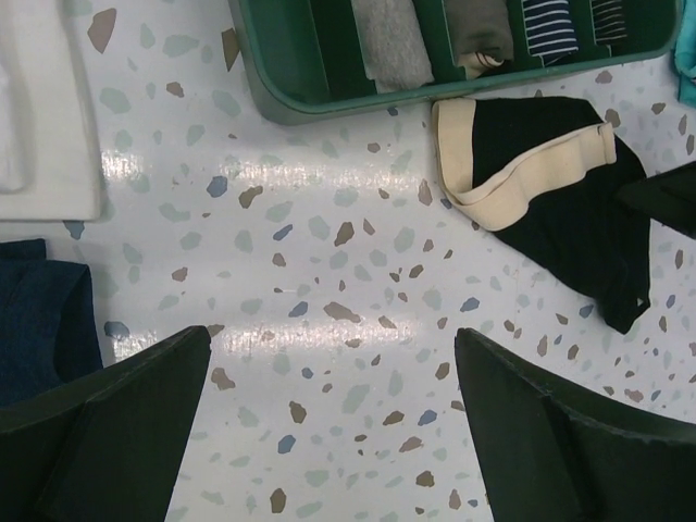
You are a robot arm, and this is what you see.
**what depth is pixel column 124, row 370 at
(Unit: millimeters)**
Depth: 98 millimeters.

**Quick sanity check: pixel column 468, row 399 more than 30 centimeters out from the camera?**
no

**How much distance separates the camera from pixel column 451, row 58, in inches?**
About 10.3 inches from the camera.

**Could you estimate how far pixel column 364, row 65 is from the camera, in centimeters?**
Roughly 24.1 centimeters from the viewpoint.

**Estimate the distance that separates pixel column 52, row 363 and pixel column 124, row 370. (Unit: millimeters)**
They're about 148 millimeters apart.

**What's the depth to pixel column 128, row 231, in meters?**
Maybe 0.269 meters.

